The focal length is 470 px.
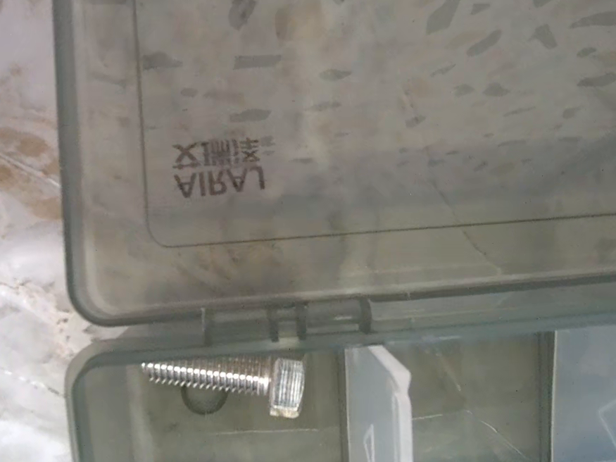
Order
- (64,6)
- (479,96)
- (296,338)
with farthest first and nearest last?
(479,96), (64,6), (296,338)

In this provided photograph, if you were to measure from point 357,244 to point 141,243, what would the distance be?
0.072m

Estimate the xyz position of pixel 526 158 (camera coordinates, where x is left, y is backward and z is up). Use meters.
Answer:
(-0.074, -0.171, 0.023)

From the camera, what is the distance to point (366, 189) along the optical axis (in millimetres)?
163

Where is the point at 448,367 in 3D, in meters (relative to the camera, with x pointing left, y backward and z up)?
(-0.049, -0.169, -0.045)

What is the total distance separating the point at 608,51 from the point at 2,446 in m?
0.241

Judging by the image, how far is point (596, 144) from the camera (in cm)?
17.4

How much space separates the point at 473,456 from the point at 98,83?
0.175m

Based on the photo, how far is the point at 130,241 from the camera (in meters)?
0.153

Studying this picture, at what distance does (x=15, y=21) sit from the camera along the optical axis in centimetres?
14.5

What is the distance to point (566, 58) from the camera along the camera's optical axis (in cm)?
17.1

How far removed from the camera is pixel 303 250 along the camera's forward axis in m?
0.160

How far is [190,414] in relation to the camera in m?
0.157

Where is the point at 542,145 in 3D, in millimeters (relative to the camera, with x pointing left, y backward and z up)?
(-80, -171, 27)

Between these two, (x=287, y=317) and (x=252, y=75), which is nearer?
(x=287, y=317)

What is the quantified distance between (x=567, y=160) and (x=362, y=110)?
0.074 meters

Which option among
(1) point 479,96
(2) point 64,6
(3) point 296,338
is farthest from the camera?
(1) point 479,96

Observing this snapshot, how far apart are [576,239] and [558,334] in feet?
0.107

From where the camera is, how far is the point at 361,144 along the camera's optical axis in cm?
16.2

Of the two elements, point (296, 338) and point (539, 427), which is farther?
point (539, 427)

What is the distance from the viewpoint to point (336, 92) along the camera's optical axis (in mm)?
160

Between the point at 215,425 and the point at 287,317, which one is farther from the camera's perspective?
the point at 215,425

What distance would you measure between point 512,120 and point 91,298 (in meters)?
0.152
